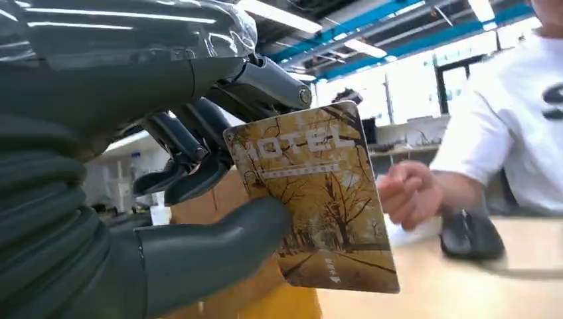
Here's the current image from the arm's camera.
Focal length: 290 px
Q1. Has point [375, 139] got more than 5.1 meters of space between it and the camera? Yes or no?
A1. No.

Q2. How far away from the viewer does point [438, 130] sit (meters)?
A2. 2.215 meters.

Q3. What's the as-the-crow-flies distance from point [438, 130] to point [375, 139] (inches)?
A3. 21.6 inches.

